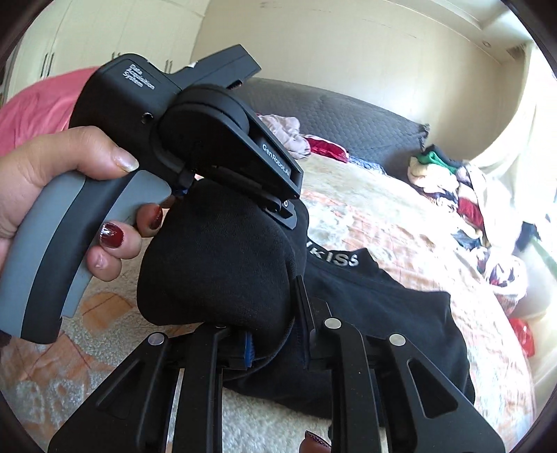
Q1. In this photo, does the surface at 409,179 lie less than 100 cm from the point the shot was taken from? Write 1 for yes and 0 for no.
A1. 0

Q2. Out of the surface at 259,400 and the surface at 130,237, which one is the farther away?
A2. The surface at 259,400

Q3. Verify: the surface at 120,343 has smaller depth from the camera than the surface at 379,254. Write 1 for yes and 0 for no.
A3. 1

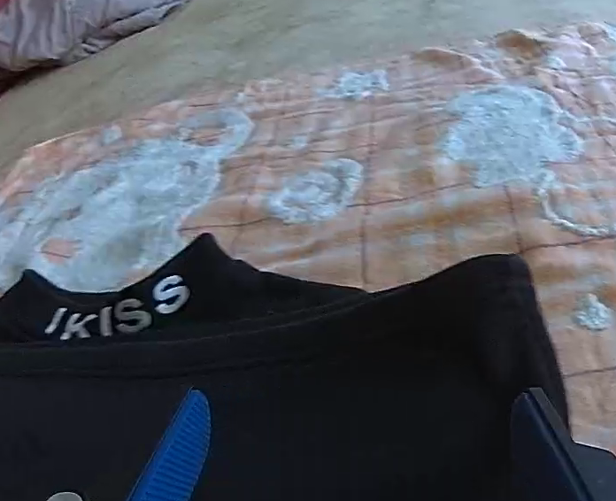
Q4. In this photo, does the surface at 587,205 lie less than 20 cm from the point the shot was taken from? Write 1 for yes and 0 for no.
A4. 0

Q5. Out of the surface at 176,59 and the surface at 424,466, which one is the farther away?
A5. The surface at 176,59

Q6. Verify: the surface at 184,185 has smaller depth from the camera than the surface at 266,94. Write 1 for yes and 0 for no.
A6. 1

